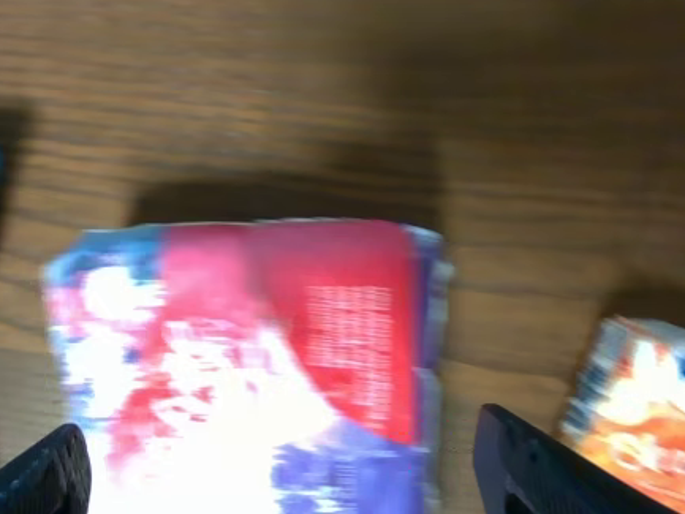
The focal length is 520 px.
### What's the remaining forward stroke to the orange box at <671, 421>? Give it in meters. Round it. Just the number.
0.05

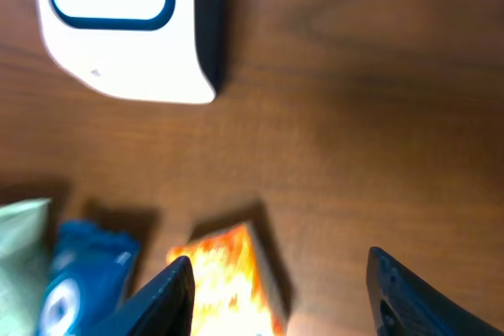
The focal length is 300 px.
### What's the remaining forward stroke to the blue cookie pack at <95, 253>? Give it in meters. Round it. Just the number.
0.08

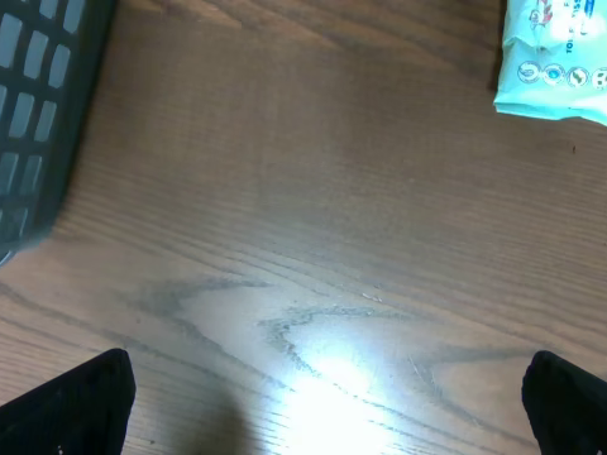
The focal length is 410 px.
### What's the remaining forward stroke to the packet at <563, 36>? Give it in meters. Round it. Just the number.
0.21

